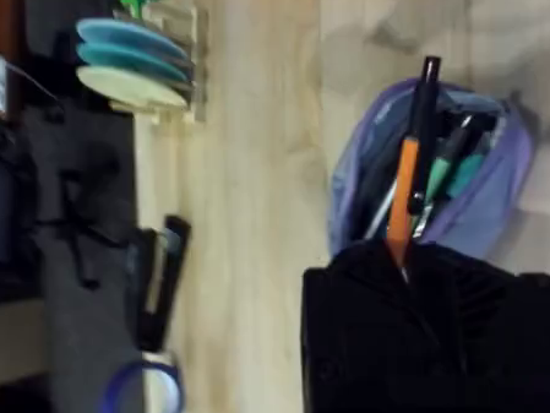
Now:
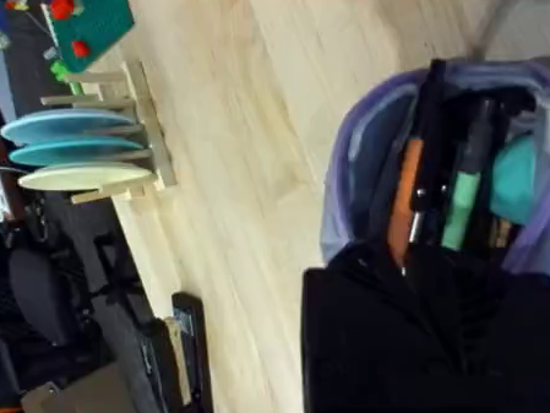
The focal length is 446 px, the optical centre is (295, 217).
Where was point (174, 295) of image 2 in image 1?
[167, 216]
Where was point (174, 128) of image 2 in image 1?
[218, 75]
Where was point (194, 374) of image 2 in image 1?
[163, 288]
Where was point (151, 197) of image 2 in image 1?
[174, 127]
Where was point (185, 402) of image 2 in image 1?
[149, 310]
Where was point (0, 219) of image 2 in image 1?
out of view
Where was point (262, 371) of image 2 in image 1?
[227, 297]
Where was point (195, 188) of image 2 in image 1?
[219, 129]
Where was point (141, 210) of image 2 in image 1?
[161, 134]
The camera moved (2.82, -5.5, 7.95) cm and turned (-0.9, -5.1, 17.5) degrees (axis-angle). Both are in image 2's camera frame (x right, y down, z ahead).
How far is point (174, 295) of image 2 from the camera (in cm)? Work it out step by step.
Match in image 1: (167, 216)
Lens distortion: small
Without the rotation = (167, 216) rotated by (0.9, 5.1, -17.5) degrees = (213, 241)
Shift in y = 241 − 295 = -54 px
Pixels from centre = 241 − 217 = 24 px
Depth = (focal length × move down − pixels from centre × move ahead) / shift = (446 × (-5.5) − 24 × 7.95) / (-54) = (-2453 − 190.8) / (-54) = -2643.8 / (-54) = 49.0 cm
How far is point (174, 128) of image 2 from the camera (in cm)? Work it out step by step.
Match in image 1: (218, 75)
Lens distortion: small
Without the rotation = (218, 75) rotated by (0.9, 5.1, -17.5) degrees = (218, 93)
Shift in x = 218 − 174 = 44 px
Pixels from centre = 218 − 295 = -77 px
Depth = (focal length × move right − pixels from centre × move ahead) / shift = (446 × 2.82 − (-77) × 7.95) / 44 = (1257.72 − (-612.15)) / 44 = 1869.87 / 44 = 42.5 cm
